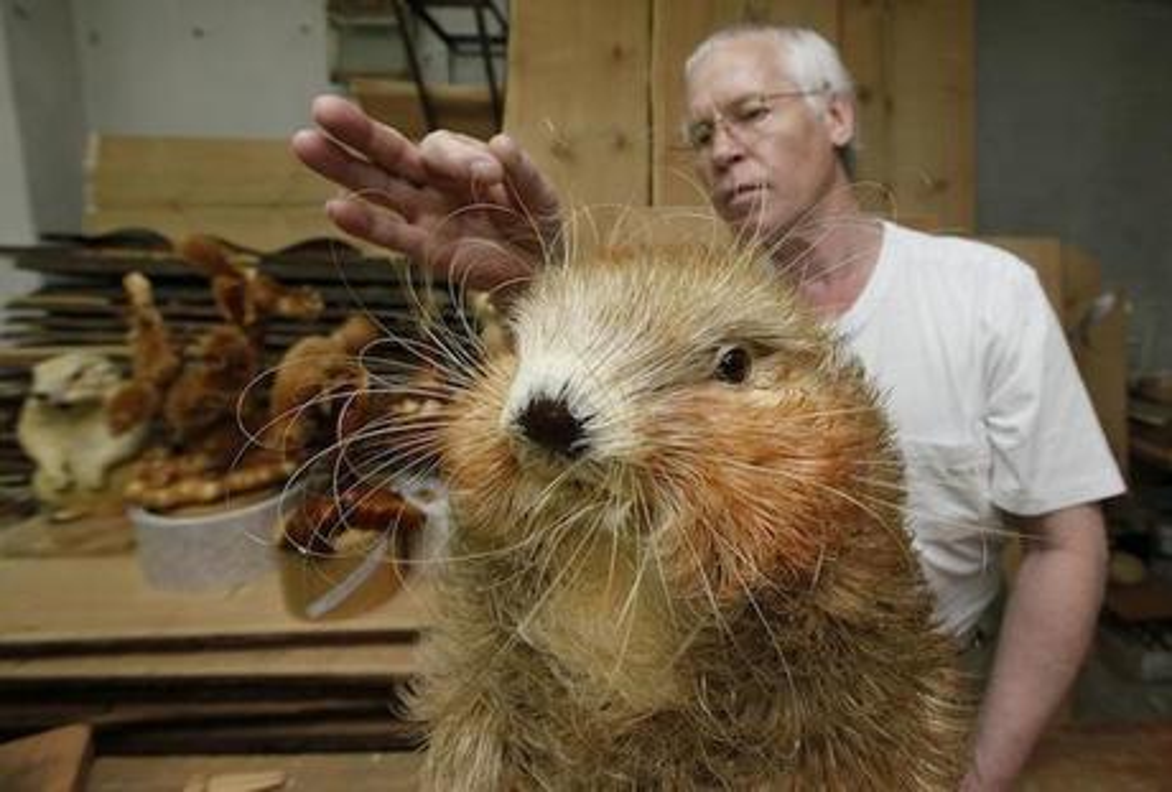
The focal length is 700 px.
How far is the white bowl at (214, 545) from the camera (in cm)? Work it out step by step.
Edges: (129, 517), (300, 493)
Physical span ≈ 30.0 cm
Apparent span = √((300 - 129)² + (517 - 493)²) = 173 px
Distance from the camera = focal length · physical span / apparent span = 700 · 30.0 / 173 = 121.4 cm
